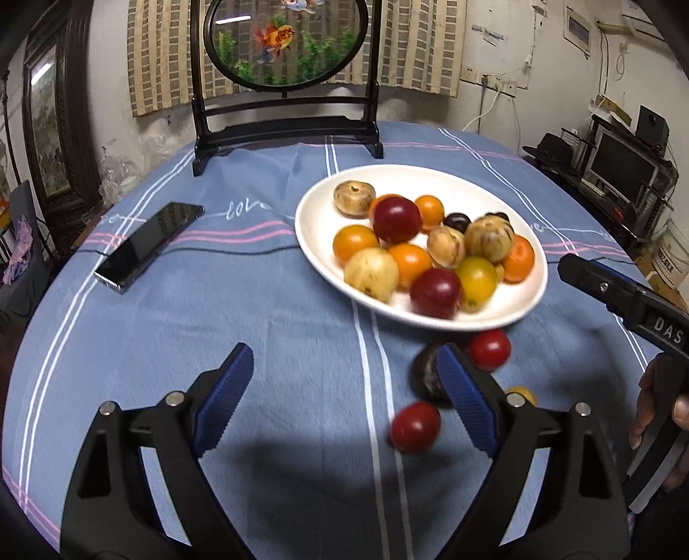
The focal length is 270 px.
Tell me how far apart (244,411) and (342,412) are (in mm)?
61

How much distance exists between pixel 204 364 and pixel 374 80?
523 mm

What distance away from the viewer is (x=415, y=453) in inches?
4.91

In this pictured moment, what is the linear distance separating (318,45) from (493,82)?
1054 millimetres

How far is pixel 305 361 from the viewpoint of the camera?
0.169 meters

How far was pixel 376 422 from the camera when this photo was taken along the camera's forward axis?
0.141 meters

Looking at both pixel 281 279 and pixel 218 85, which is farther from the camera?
pixel 218 85

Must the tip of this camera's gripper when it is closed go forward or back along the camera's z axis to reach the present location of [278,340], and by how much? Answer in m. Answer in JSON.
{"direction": "forward", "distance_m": 0.048}

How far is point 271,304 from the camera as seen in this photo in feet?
0.661

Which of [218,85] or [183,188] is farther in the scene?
[218,85]

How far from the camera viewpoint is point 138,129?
2.816 feet

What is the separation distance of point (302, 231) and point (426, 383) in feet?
0.500

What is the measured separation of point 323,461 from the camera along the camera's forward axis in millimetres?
121

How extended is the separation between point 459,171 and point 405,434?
1.410ft

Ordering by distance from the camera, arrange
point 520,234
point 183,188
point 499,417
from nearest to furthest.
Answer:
point 499,417
point 520,234
point 183,188

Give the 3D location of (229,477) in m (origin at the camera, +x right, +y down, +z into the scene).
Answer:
(-0.065, 0.116, 0.106)

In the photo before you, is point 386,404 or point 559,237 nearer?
point 386,404

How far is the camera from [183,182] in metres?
0.369

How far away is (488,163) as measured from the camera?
44.8cm

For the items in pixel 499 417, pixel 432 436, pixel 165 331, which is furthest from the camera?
pixel 165 331

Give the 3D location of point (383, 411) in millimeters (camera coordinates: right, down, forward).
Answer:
(24, 85, 146)

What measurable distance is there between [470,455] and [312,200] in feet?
0.853

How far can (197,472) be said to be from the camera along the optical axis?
0.041 metres

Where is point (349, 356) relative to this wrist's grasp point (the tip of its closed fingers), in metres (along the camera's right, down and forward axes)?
(0.004, 0.021, 0.041)

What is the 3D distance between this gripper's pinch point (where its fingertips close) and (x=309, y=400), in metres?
0.052

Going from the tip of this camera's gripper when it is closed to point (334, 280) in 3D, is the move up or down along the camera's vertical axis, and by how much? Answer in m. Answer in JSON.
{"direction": "up", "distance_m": 0.030}

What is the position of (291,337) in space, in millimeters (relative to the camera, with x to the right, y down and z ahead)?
(-37, 45, 181)
